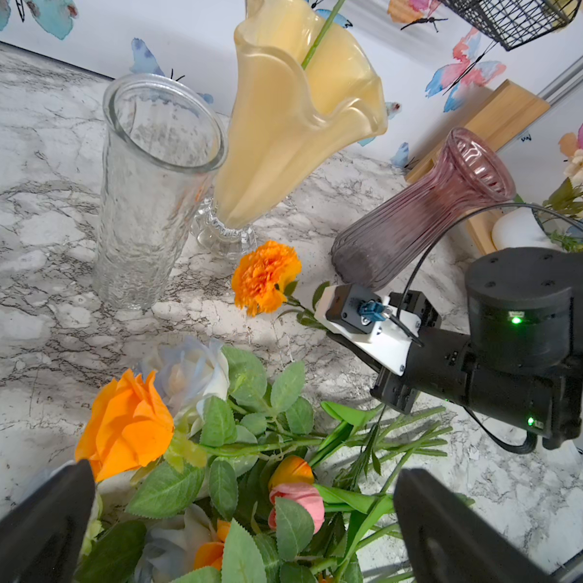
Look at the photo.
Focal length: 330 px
[request] In the photo, is the yellow vase at pixel <301, 112> right or left of the orange rose at pixel <127, 438>?
[reply] right
[request] On the image's horizontal axis, does the orange rose at pixel <127, 438> fall left or right of the purple vase at pixel <376, 248>?
[reply] left
[request] quick depth q: does the yellow vase at pixel <301, 112> need to go farther from the cam or closer to the cam to get to the purple vase at pixel <376, 248>?
[reply] farther
[request] Do the gripper's fingertips sit more than 10cm away from the pink rose at pixel <311, 496>, measured in a straight line? Write 1 for yes and 0 for no.
[reply] 1
[request] versus the orange rose at pixel <127, 438>, is the purple vase at pixel <376, 248> farther or closer in camera depth?
[reply] farther
[request] Which way does the pink rose at pixel <311, 496> have to go in the picture to reach the yellow vase at pixel <301, 112>? Up or down?
[reply] up
[request] In the displayed image, does the yellow vase at pixel <301, 112> lie down or up relative to the orange rose at pixel <127, 438>?
[reply] up
[request] If the robot picked up the pink rose at pixel <311, 496>, which way would it have to carry it in the image to reach the purple vase at pixel <376, 248>, down or up?
[reply] up
